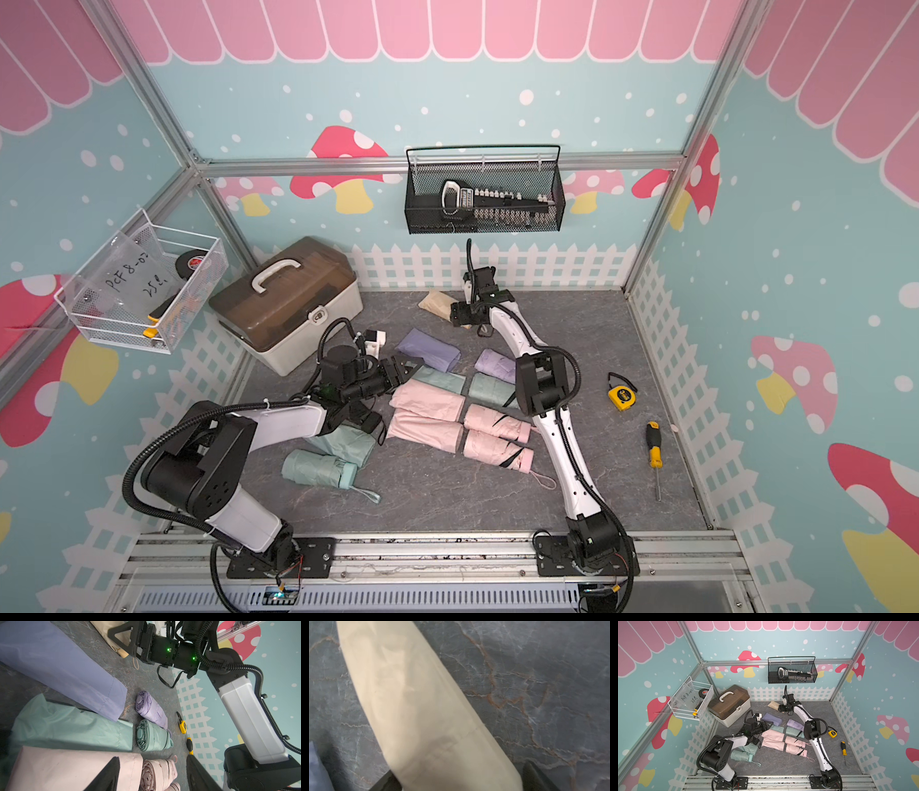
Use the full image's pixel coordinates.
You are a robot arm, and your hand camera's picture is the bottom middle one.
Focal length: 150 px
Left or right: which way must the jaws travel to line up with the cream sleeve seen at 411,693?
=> left
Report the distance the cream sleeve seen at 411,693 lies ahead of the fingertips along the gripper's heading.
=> approximately 1.0 cm
